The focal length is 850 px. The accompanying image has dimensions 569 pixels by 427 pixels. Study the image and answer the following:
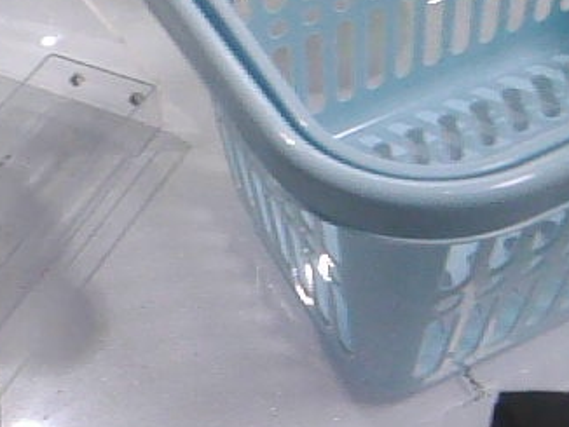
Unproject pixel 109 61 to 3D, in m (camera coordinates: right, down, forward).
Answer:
(-0.117, -0.101, 0.573)

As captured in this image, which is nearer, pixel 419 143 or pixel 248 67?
pixel 248 67

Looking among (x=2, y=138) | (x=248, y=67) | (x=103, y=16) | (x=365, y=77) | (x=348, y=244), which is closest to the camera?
(x=248, y=67)

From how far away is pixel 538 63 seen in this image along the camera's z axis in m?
0.534

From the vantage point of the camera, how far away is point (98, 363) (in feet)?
1.396

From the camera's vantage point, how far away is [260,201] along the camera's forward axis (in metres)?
0.412

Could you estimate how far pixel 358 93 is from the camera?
493mm

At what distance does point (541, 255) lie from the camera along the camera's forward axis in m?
0.333

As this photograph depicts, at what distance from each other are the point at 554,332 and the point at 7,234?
298 millimetres

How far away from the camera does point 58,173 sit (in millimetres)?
510

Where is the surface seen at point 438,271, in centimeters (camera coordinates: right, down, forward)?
(5.4, 2.0, 30.0)

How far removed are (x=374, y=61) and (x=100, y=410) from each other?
0.241m

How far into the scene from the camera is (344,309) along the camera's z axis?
35.3cm

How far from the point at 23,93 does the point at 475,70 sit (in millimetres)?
288

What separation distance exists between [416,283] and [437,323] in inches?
1.72

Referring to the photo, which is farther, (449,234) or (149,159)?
(149,159)

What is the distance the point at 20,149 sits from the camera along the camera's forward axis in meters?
0.525

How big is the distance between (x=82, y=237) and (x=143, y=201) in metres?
0.041

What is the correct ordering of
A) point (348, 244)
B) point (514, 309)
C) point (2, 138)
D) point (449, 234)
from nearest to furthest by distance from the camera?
point (449, 234) → point (348, 244) → point (514, 309) → point (2, 138)

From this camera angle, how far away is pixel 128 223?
0.483 m

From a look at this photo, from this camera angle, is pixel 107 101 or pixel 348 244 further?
pixel 107 101

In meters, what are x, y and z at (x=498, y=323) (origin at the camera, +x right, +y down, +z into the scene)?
(0.093, 0.048, 0.377)

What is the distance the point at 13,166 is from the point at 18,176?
1.1 centimetres
